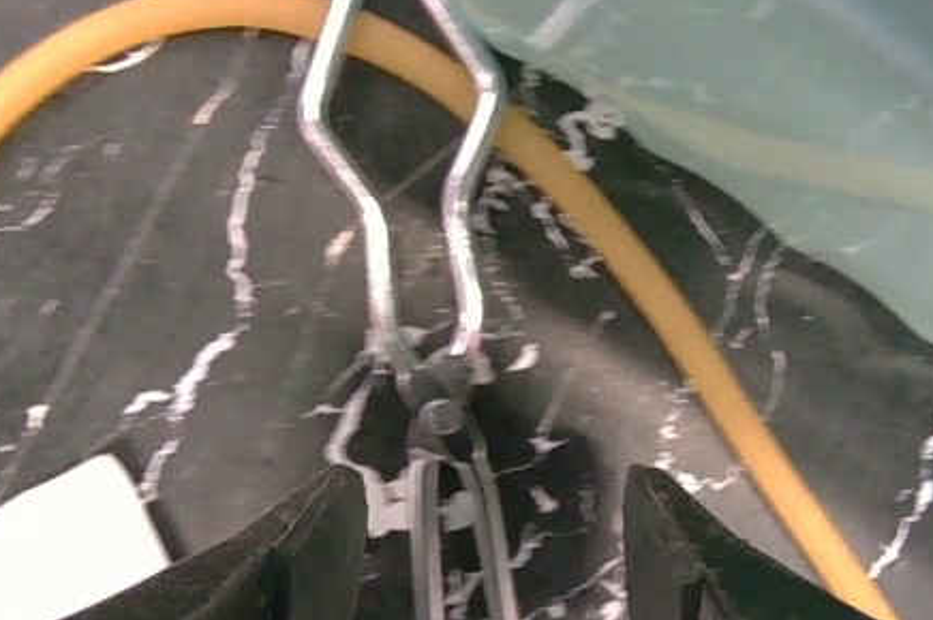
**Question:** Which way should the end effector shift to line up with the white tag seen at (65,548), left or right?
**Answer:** Left, judging by the image.

